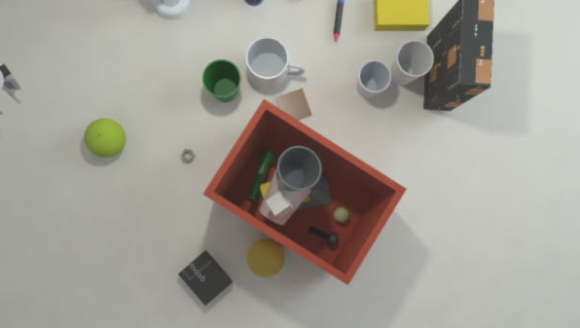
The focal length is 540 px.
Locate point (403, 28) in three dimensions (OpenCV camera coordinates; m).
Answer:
(0.249, -0.297, 1.209)

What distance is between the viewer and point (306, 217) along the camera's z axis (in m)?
1.169

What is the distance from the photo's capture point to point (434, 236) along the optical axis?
46.44 inches

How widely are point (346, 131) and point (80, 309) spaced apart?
0.680 meters

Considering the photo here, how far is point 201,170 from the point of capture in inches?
46.19

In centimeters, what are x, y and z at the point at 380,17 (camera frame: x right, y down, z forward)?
(19.3, -31.5, 118.4)

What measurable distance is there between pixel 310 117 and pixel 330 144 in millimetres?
238

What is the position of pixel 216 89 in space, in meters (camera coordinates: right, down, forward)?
(-0.159, -0.162, 1.189)

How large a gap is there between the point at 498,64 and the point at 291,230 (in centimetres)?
59.2

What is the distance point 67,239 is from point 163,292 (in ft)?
0.759

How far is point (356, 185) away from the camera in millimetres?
1171

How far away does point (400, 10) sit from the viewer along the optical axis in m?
1.187

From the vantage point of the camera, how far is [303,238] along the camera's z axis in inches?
45.84

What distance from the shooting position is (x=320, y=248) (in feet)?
3.818

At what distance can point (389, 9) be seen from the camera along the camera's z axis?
1.187m

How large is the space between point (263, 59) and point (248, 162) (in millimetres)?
226

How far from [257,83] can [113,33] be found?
0.336 meters

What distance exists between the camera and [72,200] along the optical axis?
45.48 inches
